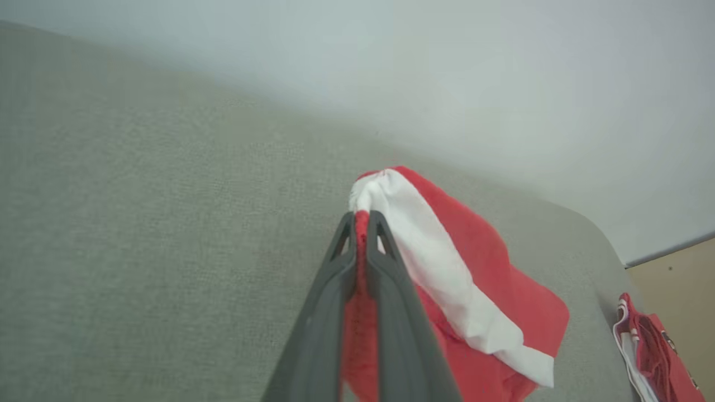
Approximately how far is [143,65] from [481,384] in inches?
17.15

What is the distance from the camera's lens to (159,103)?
26.0cm

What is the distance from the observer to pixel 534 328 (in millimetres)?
232

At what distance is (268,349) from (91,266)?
12.6 cm

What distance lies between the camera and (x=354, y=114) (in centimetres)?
49.4

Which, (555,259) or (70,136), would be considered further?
(555,259)

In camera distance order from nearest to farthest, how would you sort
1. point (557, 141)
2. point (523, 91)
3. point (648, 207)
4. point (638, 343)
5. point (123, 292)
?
1. point (123, 292)
2. point (638, 343)
3. point (523, 91)
4. point (557, 141)
5. point (648, 207)

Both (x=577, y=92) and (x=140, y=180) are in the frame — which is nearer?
(x=140, y=180)

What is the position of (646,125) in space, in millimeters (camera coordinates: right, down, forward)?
(595, -181, 531)

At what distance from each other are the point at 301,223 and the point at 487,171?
0.521 metres

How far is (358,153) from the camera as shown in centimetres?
34.5

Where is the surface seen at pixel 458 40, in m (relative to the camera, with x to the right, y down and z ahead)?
(0.150, -0.259, 0.400)

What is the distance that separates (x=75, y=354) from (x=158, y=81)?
26.1 cm

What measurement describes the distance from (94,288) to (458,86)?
1.704 feet

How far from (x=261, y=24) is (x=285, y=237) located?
32.7cm

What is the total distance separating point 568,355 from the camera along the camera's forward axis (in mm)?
307

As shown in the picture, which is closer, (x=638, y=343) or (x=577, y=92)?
(x=638, y=343)

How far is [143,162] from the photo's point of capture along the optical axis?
0.217m

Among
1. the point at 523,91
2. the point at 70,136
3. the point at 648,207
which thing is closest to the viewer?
the point at 70,136

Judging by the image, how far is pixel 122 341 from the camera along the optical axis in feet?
0.509

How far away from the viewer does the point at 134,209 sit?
0.639 ft

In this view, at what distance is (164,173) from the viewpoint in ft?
0.719

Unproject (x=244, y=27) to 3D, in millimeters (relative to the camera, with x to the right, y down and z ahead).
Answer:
(-161, -263, 375)
